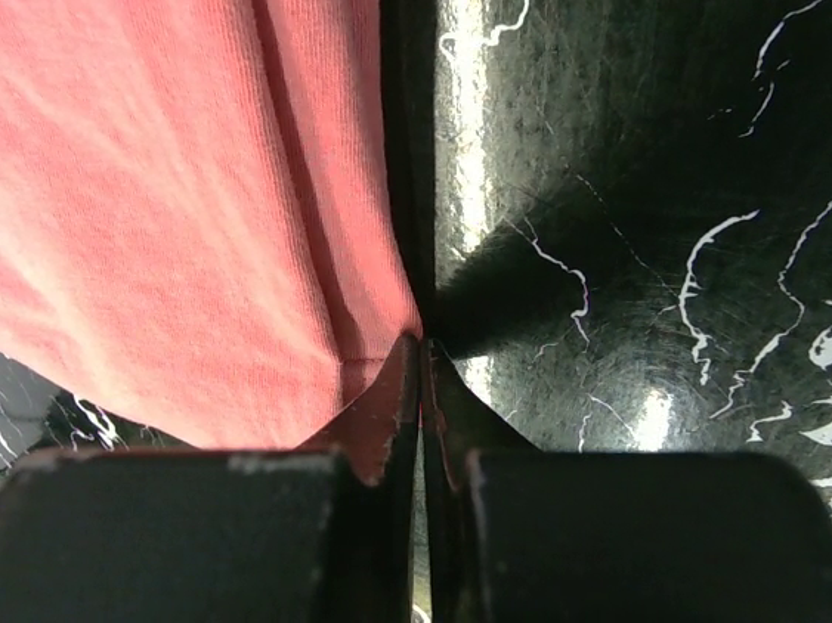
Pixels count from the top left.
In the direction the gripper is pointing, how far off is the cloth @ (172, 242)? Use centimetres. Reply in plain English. Ignoring sideways offset, the cloth @ (172, 242) is ahead of the fingertips along the approach axis by 1.4 cm.
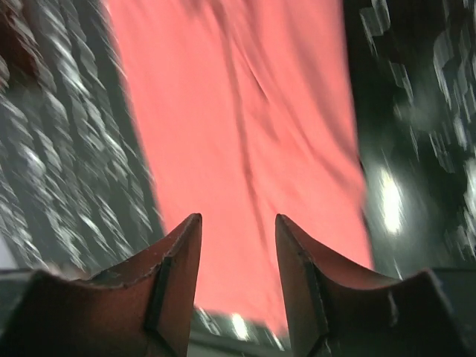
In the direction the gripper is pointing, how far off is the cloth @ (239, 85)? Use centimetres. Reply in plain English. Ignoring sideways offset, the cloth @ (239, 85) is ahead of the fingertips along the approach axis by 16.6 cm.
